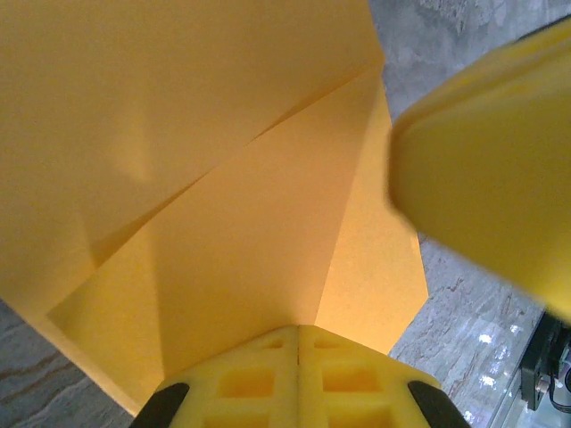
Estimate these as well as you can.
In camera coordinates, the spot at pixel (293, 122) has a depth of 0.08 meters.
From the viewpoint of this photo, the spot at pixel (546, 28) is 0.06 meters away.
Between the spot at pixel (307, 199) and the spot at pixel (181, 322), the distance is 0.04 meters.
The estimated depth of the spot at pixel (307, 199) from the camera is 0.09 meters.
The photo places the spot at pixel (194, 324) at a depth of 0.07 meters.
